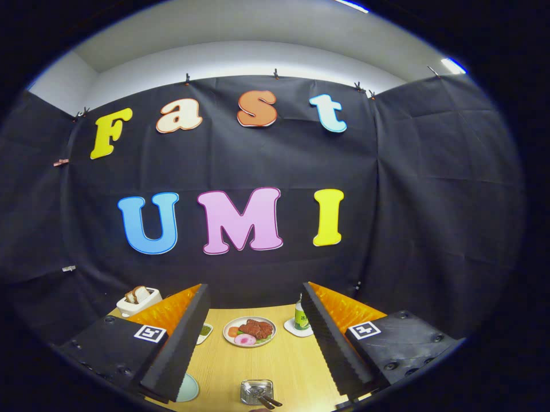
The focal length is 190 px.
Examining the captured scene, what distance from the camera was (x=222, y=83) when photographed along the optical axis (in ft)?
2.435

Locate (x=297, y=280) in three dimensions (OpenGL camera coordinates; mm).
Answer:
(113, -408, -831)

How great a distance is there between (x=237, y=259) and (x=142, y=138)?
0.807m

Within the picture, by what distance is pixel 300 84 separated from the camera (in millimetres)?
821

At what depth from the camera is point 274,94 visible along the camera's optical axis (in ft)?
2.613

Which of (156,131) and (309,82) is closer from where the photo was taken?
(156,131)

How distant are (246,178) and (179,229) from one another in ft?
1.276

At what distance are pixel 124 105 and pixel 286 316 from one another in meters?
1.503

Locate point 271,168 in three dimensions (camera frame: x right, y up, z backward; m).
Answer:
(-0.012, 0.186, -0.797)

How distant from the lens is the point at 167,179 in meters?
0.716

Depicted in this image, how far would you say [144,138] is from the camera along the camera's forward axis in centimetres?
68.5

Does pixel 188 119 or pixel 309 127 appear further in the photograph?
pixel 309 127

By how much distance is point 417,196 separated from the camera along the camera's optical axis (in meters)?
0.680

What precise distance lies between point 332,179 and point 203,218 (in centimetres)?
61.5

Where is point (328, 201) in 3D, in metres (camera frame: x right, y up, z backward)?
(0.250, 0.027, -0.850)

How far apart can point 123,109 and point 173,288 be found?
1.147 metres

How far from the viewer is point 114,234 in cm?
66.9

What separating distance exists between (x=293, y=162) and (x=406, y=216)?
24.37 inches

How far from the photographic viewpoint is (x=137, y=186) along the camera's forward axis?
689 millimetres

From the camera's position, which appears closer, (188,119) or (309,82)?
(188,119)

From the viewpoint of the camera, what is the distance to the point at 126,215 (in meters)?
0.681
